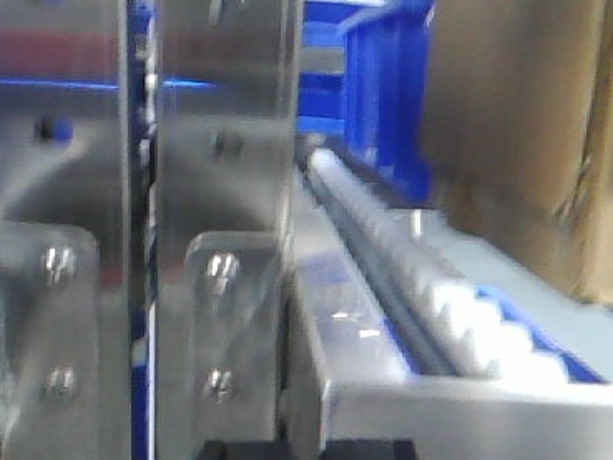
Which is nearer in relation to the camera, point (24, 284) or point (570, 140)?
point (24, 284)

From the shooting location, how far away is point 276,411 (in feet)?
1.051

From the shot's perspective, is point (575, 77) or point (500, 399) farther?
point (575, 77)

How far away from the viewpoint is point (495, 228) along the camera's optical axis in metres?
0.488

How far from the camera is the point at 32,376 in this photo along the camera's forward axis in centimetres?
31.2

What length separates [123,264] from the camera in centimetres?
30.4

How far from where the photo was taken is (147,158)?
11.82 inches

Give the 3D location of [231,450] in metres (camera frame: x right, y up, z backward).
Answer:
(-0.010, -0.030, -0.109)

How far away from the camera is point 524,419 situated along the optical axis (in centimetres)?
20.2

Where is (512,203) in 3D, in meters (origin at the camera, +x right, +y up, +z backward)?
(0.113, 0.014, -0.454)

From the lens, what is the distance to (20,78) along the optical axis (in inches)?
11.01

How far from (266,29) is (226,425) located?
152mm

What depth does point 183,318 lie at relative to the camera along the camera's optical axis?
314 millimetres

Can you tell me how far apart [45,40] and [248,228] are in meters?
0.096

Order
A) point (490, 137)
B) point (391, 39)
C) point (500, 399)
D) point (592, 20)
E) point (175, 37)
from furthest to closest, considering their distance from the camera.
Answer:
point (391, 39) → point (490, 137) → point (592, 20) → point (175, 37) → point (500, 399)

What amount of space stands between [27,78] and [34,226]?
0.052 meters

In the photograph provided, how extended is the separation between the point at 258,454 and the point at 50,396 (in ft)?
0.752

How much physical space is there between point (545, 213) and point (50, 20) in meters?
0.251

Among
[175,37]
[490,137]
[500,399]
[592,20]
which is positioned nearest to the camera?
[500,399]

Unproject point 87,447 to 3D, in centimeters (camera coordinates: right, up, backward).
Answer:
(-8.8, -8.7, -32.6)

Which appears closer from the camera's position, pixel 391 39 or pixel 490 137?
pixel 490 137

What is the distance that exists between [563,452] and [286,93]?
152 millimetres

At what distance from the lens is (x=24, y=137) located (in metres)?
0.285
